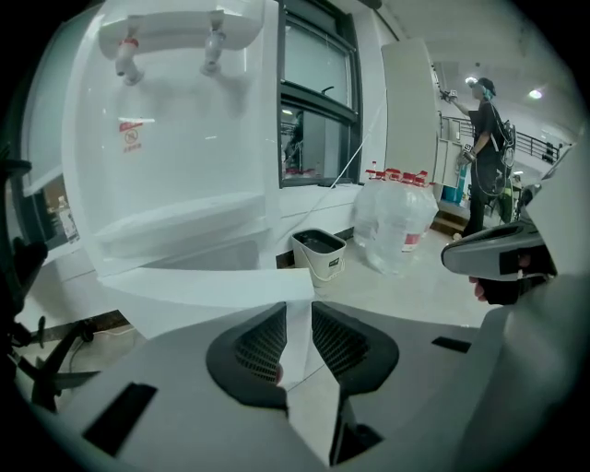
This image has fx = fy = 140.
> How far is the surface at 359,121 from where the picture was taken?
Around 40.8in.
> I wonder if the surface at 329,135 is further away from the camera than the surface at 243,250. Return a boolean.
true
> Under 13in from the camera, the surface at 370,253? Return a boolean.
false
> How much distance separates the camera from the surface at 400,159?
35.6in.
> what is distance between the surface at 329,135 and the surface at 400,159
Estimated: 29.1in.
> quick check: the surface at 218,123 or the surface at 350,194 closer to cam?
Going with the surface at 218,123.
